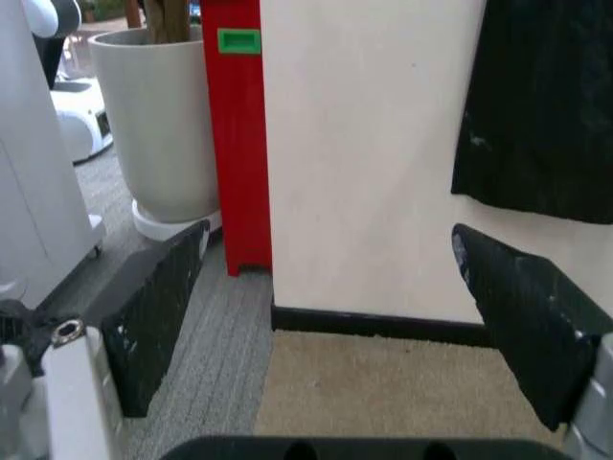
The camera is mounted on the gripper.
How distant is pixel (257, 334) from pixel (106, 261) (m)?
about 0.588 m
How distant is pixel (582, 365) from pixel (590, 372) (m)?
about 0.002 m
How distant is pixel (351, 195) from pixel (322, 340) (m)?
about 0.299 m
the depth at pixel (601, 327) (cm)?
about 7.6 cm
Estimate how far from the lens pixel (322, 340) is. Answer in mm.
about 784 mm
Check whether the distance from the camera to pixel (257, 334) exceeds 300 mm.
yes
